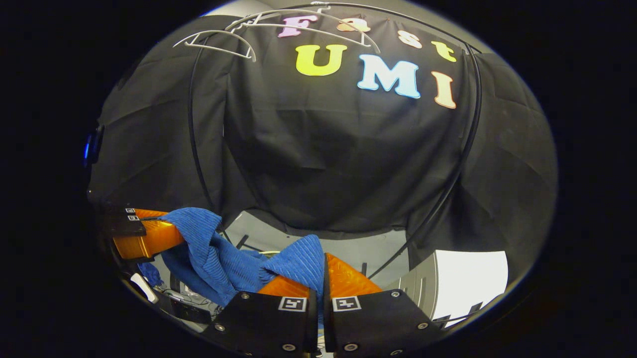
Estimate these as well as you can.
How far into the scene is the spot at pixel (x=344, y=290), counting from the camera, in mm? A rough figure will do. 76 millimeters
how far past the spot at pixel (x=404, y=88) is the spot at pixel (x=377, y=231), depth-wise
In mm, please. A rough figure will do. 517 millimeters
Is the spot at pixel (x=364, y=193) nearer to the point the photo was taken from than the spot at pixel (x=329, y=124)? no
Please report the distance between the lens and the spot at pixel (x=388, y=267). In mm, please. A rough figure will do. 870 millimeters
Please report the distance between the lens and the spot at pixel (x=273, y=125). In mm, please. A rough figure will do. 803 millimeters
